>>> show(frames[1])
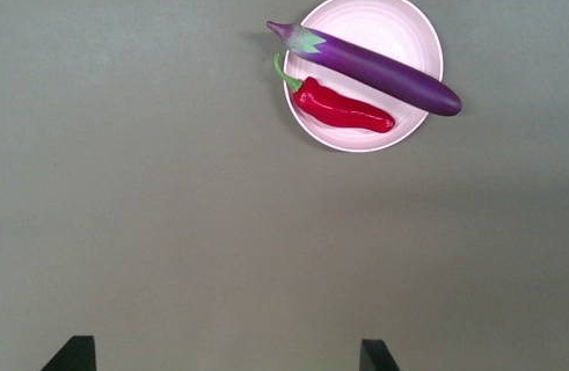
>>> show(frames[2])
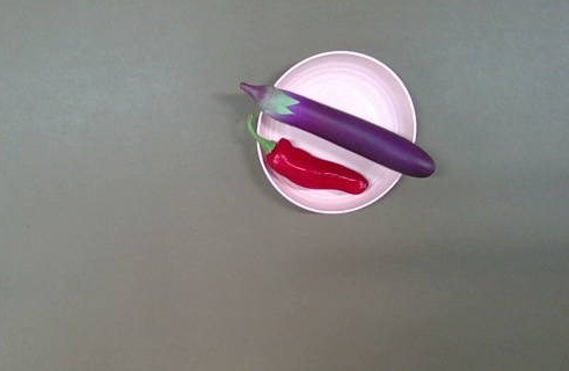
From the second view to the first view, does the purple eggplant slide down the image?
no

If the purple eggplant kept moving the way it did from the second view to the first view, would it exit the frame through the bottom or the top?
the top

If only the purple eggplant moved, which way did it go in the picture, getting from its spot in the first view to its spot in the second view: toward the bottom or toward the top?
toward the bottom

